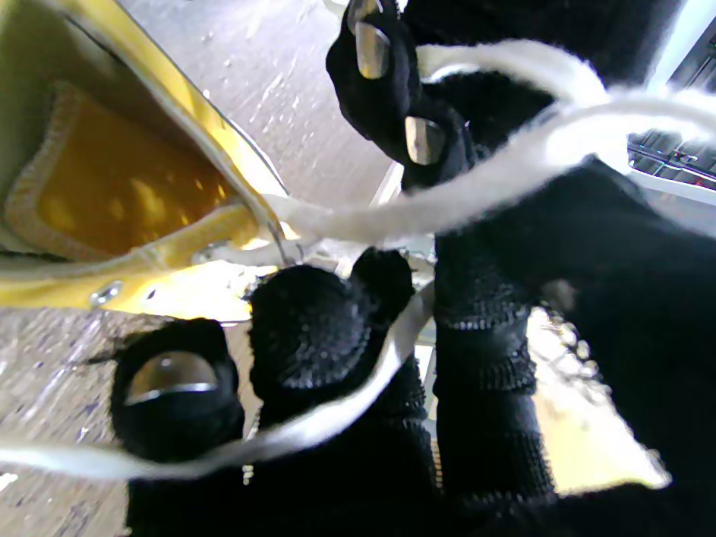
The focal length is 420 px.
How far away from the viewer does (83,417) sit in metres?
0.176

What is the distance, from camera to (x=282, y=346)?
70mm

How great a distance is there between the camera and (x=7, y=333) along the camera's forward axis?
5.01 inches

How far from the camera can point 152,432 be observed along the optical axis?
65mm

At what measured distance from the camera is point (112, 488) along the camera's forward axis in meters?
0.223

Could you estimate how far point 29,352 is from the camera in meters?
0.138

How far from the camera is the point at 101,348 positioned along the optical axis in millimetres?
172

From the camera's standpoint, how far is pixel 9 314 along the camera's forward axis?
126 mm

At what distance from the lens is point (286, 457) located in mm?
73
